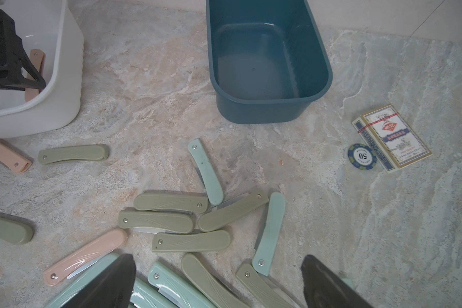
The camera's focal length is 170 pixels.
The end effector points straight at the green knife near (x=207, y=284) after shifting 1.2 cm to the left and 12.2 cm down.
Compared with the jaws, the blue bin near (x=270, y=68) is off to the right.
Looking at the teal knife near (x=205, y=171) and the poker chip, the one closer to the robot's fingers is the teal knife.
In the gripper's frame, the blue bin sits relative to its pointing line, up or down, at 8.9 cm up.
Measured along the approach axis, the fingertips are short of the green knife near (x=207, y=284) by 5.9 cm.
